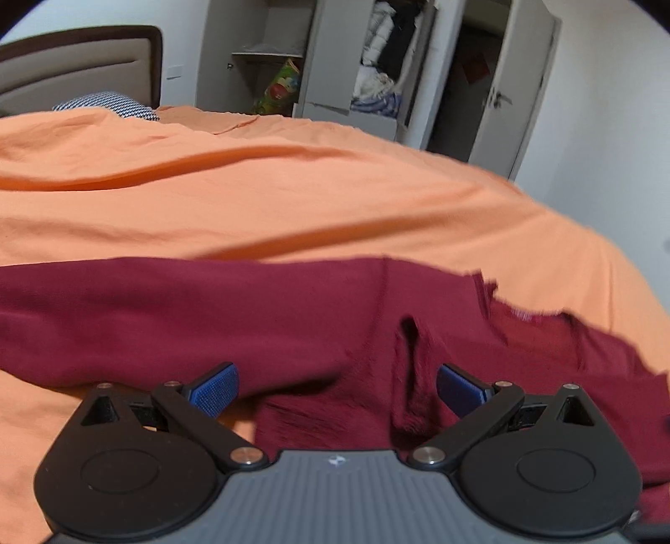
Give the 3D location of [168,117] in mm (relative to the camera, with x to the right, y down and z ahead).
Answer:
(-830, -857, 1225)

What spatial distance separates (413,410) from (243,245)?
0.621 ft

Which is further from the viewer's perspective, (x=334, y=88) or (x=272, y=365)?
(x=334, y=88)

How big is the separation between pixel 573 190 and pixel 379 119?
1687mm

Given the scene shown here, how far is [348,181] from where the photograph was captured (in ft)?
1.412

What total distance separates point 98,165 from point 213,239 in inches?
11.55

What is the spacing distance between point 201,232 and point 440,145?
3101 mm

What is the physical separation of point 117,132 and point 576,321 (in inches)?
33.62

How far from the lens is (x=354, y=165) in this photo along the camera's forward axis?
504 mm

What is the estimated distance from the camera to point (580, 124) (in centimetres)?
173.3

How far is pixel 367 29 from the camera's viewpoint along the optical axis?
186.1cm

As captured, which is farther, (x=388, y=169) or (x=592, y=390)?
(x=388, y=169)

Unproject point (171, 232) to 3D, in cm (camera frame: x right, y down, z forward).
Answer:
(-15.8, -5.5, 26.8)

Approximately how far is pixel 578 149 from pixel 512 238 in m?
2.409

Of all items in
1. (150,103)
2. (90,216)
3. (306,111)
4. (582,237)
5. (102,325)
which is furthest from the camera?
(306,111)

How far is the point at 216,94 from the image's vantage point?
225.0cm

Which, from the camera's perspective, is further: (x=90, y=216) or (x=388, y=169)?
(x=388, y=169)

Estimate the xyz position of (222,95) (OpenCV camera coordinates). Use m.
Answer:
(-1.039, -1.776, 2.329)

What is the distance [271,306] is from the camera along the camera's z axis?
0.686 ft

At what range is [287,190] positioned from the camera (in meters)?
0.375

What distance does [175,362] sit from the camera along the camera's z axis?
16.6 cm

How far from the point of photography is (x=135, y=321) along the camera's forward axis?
182 mm

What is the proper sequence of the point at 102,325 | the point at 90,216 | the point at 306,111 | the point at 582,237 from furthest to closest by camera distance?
the point at 306,111, the point at 582,237, the point at 90,216, the point at 102,325
